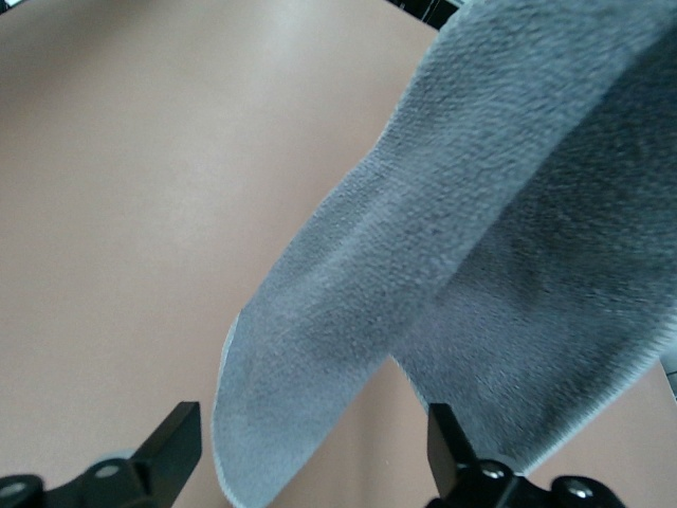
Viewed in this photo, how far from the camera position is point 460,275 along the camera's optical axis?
0.21 metres

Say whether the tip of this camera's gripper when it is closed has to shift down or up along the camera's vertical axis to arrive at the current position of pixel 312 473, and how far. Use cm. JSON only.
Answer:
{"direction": "down", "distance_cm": 15.0}

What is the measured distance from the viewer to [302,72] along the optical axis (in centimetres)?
74.8

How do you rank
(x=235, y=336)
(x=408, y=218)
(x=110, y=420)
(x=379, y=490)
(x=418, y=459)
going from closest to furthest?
(x=408, y=218) < (x=235, y=336) < (x=110, y=420) < (x=379, y=490) < (x=418, y=459)

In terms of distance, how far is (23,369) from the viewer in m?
0.35

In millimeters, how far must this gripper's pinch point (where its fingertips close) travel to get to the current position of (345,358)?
27

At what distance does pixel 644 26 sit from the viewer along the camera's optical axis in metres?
0.12

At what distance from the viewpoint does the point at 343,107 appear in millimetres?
743

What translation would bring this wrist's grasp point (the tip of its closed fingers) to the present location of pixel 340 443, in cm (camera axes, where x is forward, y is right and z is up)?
(26.5, 0.9, -13.2)

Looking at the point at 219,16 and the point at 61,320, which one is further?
the point at 219,16

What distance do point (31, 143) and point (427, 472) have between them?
1.916ft

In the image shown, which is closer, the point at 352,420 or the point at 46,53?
the point at 352,420

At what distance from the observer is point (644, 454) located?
0.60 meters

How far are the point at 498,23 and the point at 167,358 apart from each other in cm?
39.5

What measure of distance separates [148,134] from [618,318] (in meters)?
0.56

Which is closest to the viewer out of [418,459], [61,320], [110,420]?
[110,420]

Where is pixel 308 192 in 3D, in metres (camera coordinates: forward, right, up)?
(0.603, -0.049, 0.098)

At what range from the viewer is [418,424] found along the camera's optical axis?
47.9 centimetres

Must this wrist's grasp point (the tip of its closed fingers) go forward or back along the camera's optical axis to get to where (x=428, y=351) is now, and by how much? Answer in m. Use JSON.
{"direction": "forward", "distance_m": 0.058}

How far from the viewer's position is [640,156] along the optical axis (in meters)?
0.16

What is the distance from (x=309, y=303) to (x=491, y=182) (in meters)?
0.09

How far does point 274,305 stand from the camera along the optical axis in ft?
0.66

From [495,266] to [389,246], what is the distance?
7.4 cm

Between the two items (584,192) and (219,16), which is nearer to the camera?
(584,192)

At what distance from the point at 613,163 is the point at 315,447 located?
18.6 centimetres

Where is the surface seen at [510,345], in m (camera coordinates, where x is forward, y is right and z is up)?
(0.203, 0.084, -0.043)

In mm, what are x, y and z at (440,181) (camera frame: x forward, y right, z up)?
(148, 36, 28)
